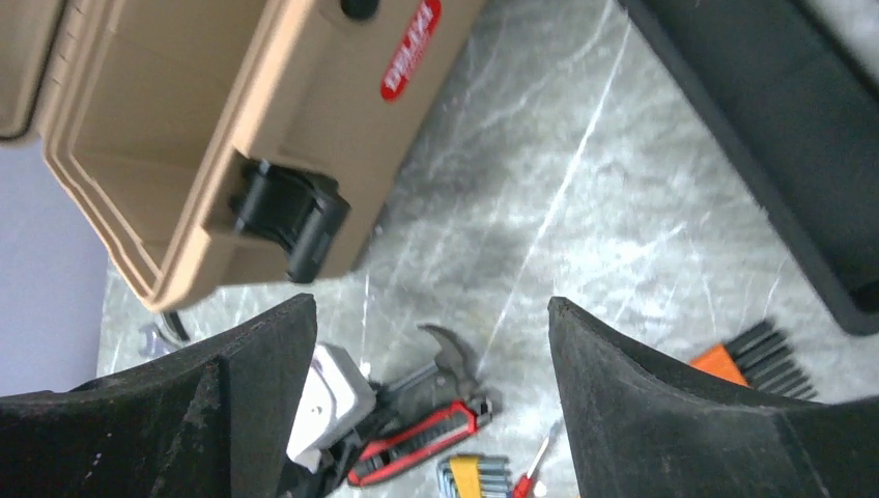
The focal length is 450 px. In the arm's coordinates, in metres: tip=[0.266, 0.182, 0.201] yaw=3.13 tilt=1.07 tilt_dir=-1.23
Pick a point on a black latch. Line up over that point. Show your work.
Black latch: pixel (291, 208)
Going straight down, the gripper lands at: (588, 296)
Gap right in the image ≈ -0.136 m
Gap up in the image ≈ 0.053 m
Image right, in the arm's axes = (cos(yaw), sin(yaw)) = (cos(3.13), sin(3.13)) = (-1.000, 0.012)
Image up, in the arm's axes = (-sin(yaw), cos(yaw)) = (-0.012, -1.000)
Move = gap right × image right + gap up × image up = -0.136 × (-1.000, 0.012) + 0.053 × (-0.012, -1.000) = (0.135, -0.055) m
New position = tip + move = (0.266, 0.182) + (0.135, -0.055) = (0.401, 0.127) m
Distance to move = √(0.135² + (-0.055)²) = 0.146 m
Already lined up (within 0.02 m)? 0.146 ≥ 0.02, so no
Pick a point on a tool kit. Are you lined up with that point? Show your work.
Tool kit: pixel (309, 75)
Going straight down, the gripper lands at: (588, 296)
Gap right in the image ≈ -0.094 m
Gap up in the image ≈ 0.116 m
Image right, in the arm's axes = (cos(yaw), sin(yaw)) = (cos(3.13), sin(3.13)) = (-1.000, 0.012)
Image up, in the arm's axes = (-sin(yaw), cos(yaw)) = (-0.012, -1.000)
Move = gap right × image right + gap up × image up = -0.094 × (-1.000, 0.012) + 0.116 × (-0.012, -1.000) = (0.093, -0.117) m
New position = tip + move = (0.266, 0.182) + (0.093, -0.117) = (0.359, 0.065) m
Distance to move = √(0.093² + (-0.117)²) = 0.149 m
Lined up (within 0.02 m)? 0.149 ≥ 0.02, so no
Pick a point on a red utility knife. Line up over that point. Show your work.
Red utility knife: pixel (398, 451)
Going straight down, the gripper lands at: (588, 296)
Gap right in the image ≈ -0.154 m
Gap up in the image ≈ -0.128 m
Image right, in the arm's axes = (cos(yaw), sin(yaw)) = (cos(3.13), sin(3.13)) = (-1.000, 0.012)
Image up, in the arm's axes = (-sin(yaw), cos(yaw)) = (-0.012, -1.000)
Move = gap right × image right + gap up × image up = -0.154 × (-1.000, 0.012) + (-0.128) × (-0.012, -1.000) = (0.156, 0.126) m
New position = tip + move = (0.266, 0.182) + (0.156, 0.126) = (0.422, 0.308) m
Distance to move = √(0.156² + 0.126²) = 0.201 m
Already lined up (within 0.02 m)? 0.201 ≥ 0.02, so no
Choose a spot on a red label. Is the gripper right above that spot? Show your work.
Red label: pixel (404, 67)
Going straight down, the gripper lands at: (588, 296)
Gap right in the image ≈ -0.102 m
Gap up in the image ≈ 0.160 m
Image right, in the arm's axes = (cos(yaw), sin(yaw)) = (cos(3.13), sin(3.13)) = (-1.000, 0.012)
Image up, in the arm's axes = (-sin(yaw), cos(yaw)) = (-0.012, -1.000)
Move = gap right × image right + gap up × image up = -0.102 × (-1.000, 0.012) + 0.160 × (-0.012, -1.000) = (0.100, -0.161) m
New position = tip + move = (0.266, 0.182) + (0.100, -0.161) = (0.366, 0.021) m
Distance to move = √(0.100² + (-0.161)²) = 0.190 m
Lined up (within 0.02 m)? 0.190 ≥ 0.02, so no
